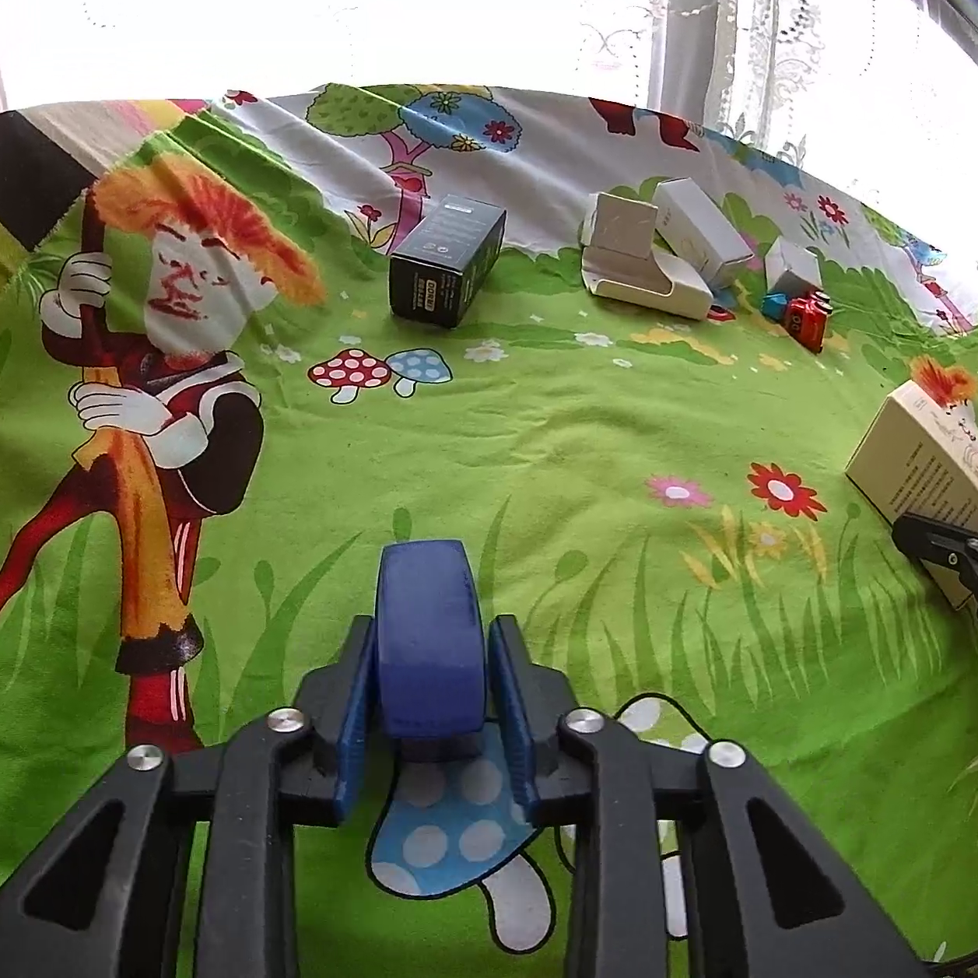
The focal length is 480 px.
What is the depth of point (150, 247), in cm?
15.2
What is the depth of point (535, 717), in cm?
8.0
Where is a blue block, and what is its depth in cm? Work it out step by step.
Location: (428, 635)
Opposite edges: (377, 646), (485, 641)
Span in pixels = sqrt((485 - 377)**2 + (646 - 641)**2) = 108 px
Physical span ~ 2.3 cm
Distance from the camera = focal length * physical span / span in pixels = 480 * 2.3 / 108 = 10.2 cm
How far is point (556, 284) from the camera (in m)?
0.282
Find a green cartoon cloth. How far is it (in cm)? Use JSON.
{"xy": [517, 450], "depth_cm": 17.8}
